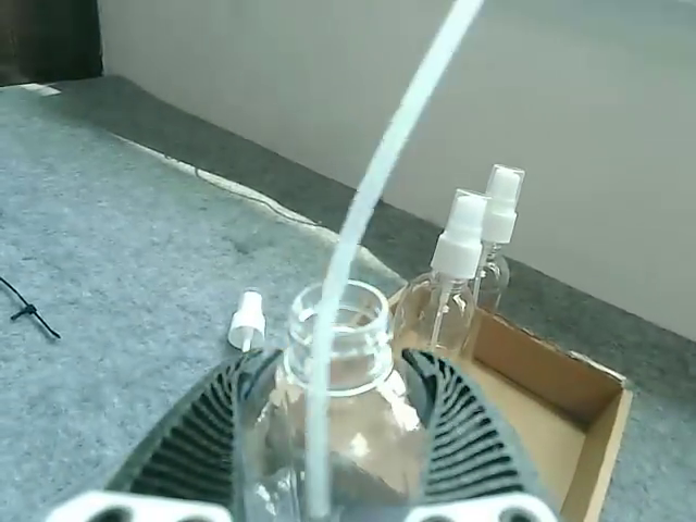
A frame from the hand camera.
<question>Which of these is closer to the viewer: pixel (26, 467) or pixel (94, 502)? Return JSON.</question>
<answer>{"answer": "pixel (94, 502)"}</answer>
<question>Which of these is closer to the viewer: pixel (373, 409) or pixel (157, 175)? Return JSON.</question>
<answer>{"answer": "pixel (373, 409)"}</answer>
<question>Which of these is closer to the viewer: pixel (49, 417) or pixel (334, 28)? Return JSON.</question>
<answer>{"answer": "pixel (49, 417)"}</answer>
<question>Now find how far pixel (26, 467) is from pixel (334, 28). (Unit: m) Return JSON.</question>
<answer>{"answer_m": 0.433}</answer>
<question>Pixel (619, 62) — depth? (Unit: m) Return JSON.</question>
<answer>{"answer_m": 0.372}</answer>
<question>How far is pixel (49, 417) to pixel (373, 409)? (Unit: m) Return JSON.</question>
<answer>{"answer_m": 0.233}</answer>
